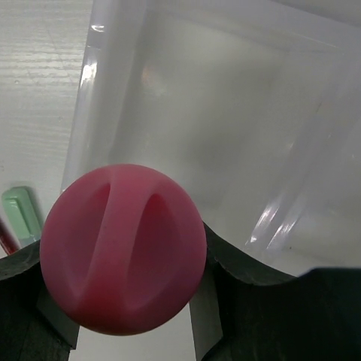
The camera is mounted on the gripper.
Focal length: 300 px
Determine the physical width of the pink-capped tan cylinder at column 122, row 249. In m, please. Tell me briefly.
0.046 meters

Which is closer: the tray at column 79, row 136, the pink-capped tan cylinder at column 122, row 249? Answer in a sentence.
The pink-capped tan cylinder is closer to the camera.

